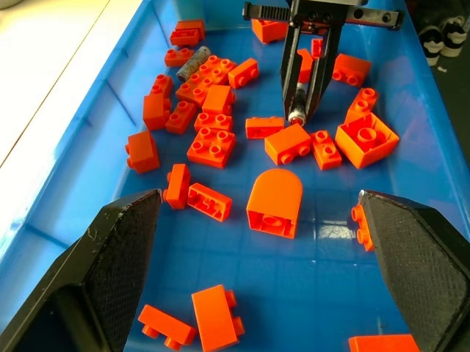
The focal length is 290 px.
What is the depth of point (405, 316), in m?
0.08
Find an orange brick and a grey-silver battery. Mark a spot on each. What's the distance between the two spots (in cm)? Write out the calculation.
Orange brick: at (211, 148), depth ≈ 22.3 cm
Grey-silver battery: at (201, 55), depth ≈ 28.8 cm
Gap in the image plane ≈ 10.1 cm
Depth gap = 28.8 - 22.3 = 6.5 cm
Total distance = √(gap in the image plane² + depth gap²) = √(10.1² + 6.5²) = 12.0 cm
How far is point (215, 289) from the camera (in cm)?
16.5
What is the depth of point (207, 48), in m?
0.29
